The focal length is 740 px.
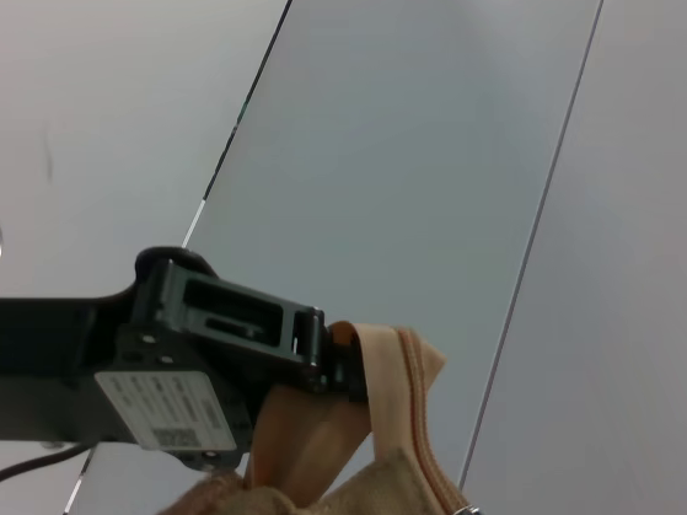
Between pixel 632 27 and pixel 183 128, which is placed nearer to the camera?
pixel 632 27

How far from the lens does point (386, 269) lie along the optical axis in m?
0.620

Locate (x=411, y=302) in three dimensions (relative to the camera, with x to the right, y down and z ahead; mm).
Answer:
(54, 36, 592)

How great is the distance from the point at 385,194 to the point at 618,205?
0.206m

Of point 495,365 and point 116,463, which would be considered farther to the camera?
point 116,463

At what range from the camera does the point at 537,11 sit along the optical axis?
0.643 metres

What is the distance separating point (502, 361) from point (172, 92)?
464 mm

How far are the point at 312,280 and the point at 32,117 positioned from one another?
30.4 cm

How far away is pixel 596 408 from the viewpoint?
18.64 inches

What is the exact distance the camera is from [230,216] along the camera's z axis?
76.1cm

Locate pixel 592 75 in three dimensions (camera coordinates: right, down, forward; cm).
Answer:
(19.6, -14.3, 58.2)

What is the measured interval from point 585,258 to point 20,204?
511 mm

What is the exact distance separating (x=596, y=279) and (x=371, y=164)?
0.806 ft

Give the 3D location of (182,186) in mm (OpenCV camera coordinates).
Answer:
(-175, -78, 814)

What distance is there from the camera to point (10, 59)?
2.223 feet

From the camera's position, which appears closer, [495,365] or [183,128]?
[495,365]

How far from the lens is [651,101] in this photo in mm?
541

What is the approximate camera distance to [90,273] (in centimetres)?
76.6

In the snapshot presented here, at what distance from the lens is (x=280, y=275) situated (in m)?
0.689

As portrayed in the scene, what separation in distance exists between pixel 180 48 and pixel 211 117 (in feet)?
0.262

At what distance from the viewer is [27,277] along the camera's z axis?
28.56 inches
